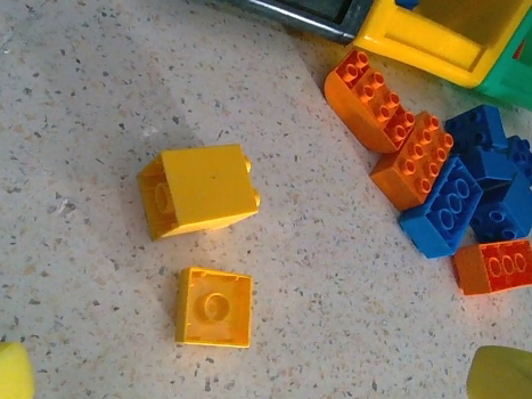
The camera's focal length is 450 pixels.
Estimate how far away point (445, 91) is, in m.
0.352
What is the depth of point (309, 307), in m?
0.231
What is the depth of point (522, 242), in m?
0.309
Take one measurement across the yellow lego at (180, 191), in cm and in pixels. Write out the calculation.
Physical size ≈ 4.9 cm
Edges: (142, 198), (250, 179)
Size in pixels = √((250 − 142)² + (198 − 179)²) = 110 px
